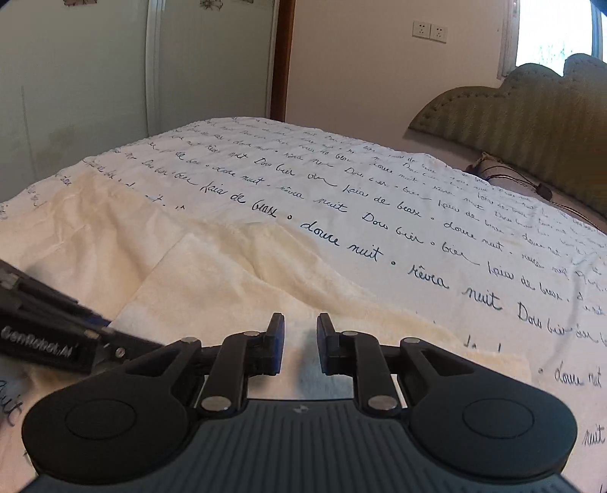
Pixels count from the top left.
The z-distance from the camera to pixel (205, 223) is 270 mm.
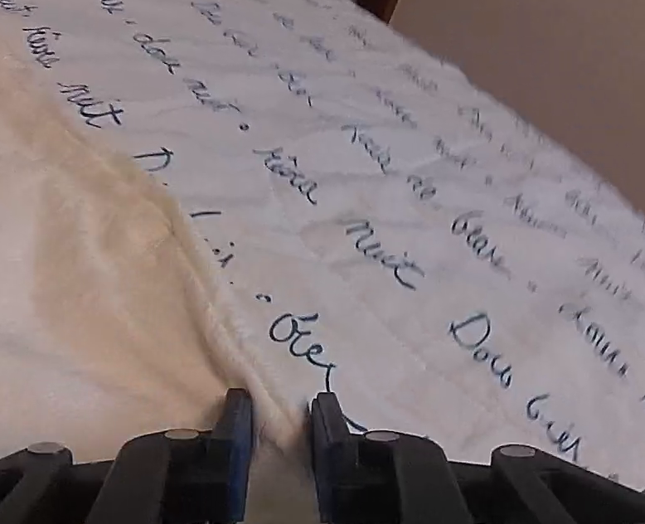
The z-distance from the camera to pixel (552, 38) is 1150 mm.
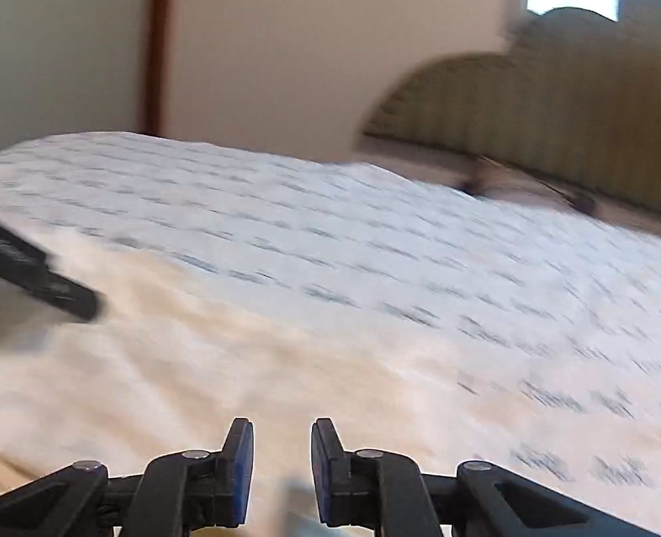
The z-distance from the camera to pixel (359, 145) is 1564 mm.
